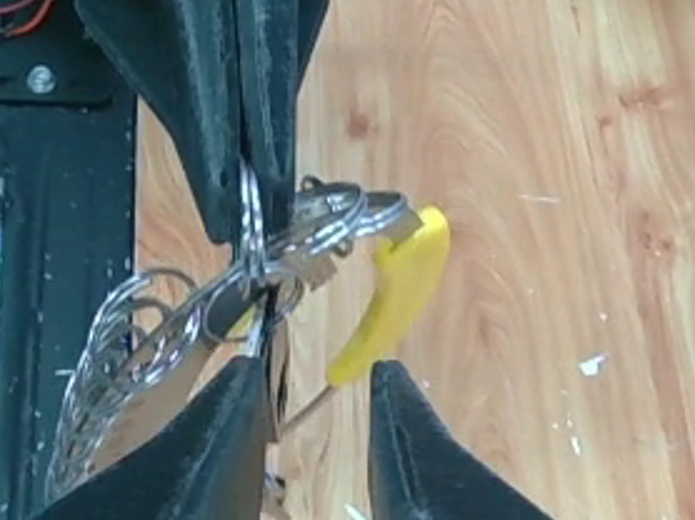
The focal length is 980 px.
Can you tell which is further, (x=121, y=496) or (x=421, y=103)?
(x=421, y=103)

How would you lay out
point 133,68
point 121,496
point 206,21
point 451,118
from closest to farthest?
point 121,496 < point 206,21 < point 133,68 < point 451,118

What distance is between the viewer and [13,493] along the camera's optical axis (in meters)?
0.425

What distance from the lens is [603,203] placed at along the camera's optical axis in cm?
52.5

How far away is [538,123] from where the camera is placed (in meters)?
0.538

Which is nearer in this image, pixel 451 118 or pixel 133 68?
pixel 133 68

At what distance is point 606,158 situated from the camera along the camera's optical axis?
1.760 feet

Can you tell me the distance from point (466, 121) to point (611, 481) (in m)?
0.203

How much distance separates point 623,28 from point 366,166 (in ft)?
0.615

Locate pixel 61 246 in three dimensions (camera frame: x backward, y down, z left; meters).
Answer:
(-0.469, -0.007, 0.138)

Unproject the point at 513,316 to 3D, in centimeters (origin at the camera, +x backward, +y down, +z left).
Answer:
(-49.2, 2.8, -8.4)

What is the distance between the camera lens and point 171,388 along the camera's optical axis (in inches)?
6.58

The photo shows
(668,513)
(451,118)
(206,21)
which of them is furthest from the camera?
(451,118)

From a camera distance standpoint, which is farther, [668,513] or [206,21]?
[668,513]

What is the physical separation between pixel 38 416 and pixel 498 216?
0.249 m

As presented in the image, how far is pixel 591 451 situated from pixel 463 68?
219 millimetres

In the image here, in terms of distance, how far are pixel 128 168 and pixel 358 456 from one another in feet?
0.599

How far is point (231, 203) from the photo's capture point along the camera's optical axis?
14.9 centimetres

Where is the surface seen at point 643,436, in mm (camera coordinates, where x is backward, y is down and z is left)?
(-478, 87, -146)

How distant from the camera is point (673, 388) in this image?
1.610ft

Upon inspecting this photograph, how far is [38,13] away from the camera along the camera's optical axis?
50.2 cm

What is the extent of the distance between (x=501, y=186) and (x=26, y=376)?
10.14 inches

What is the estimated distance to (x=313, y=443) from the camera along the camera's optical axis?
452 millimetres
